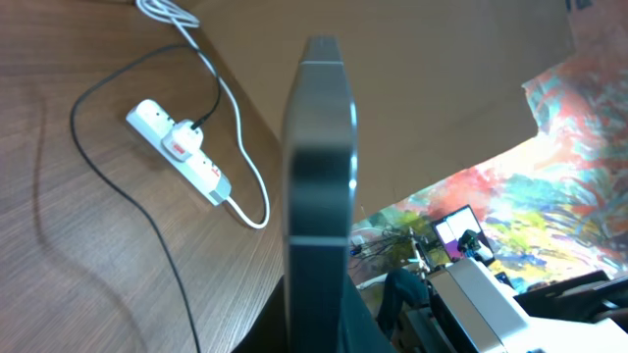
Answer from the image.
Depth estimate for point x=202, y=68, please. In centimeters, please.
75.2 cm
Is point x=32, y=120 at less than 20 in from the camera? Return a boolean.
true
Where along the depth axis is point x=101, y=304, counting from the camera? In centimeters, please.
32.7 cm
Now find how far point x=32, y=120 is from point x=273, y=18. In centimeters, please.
59.5 cm
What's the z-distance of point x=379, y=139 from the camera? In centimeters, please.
89.8 cm
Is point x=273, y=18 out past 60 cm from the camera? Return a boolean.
true
